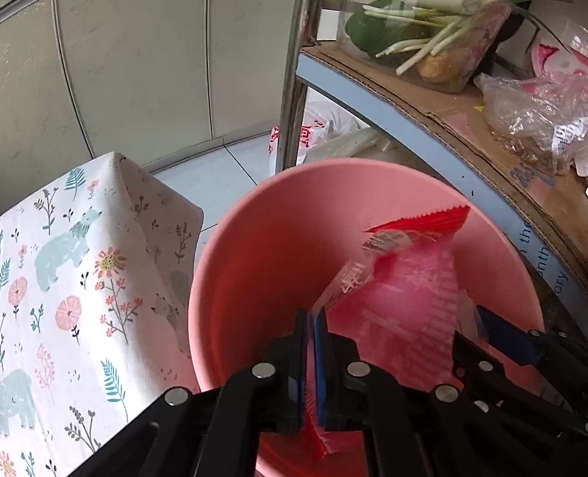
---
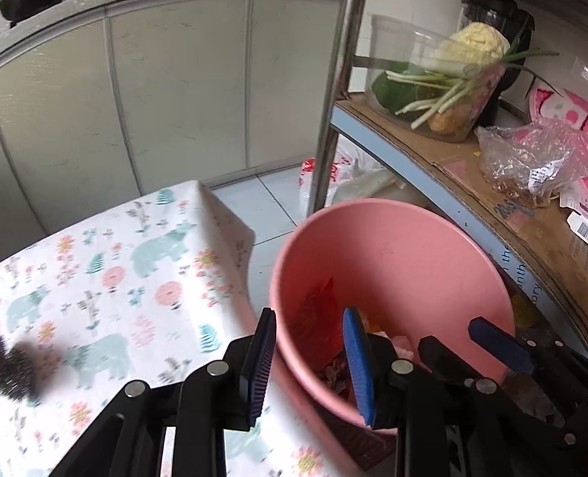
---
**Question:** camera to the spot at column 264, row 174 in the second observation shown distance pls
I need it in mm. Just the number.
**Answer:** 1101

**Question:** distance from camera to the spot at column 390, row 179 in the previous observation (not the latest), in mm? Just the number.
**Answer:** 206

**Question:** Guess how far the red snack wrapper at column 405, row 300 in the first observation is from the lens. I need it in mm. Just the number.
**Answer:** 127

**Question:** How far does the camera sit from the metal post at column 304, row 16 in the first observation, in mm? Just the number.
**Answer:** 285

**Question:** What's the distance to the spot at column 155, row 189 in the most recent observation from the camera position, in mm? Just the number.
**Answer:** 867

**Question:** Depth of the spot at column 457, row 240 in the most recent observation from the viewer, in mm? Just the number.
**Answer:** 263

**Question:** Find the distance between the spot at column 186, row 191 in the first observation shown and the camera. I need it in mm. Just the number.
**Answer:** 833

